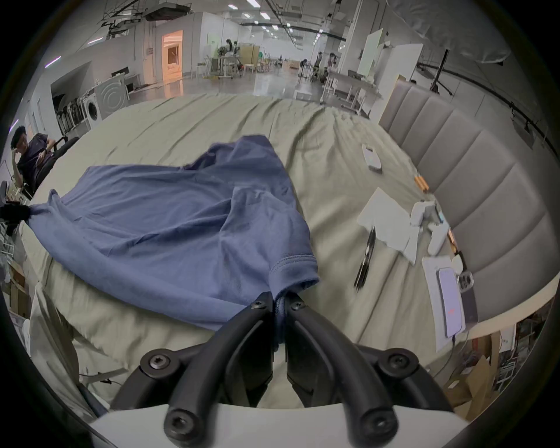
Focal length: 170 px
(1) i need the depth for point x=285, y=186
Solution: 308 mm.
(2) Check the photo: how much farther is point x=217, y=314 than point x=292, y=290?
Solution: 54 mm.
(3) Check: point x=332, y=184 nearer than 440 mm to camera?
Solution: Yes.
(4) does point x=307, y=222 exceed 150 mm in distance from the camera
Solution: Yes.
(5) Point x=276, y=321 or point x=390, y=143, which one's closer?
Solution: Point x=276, y=321.
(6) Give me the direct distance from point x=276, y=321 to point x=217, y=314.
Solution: 104 mm.
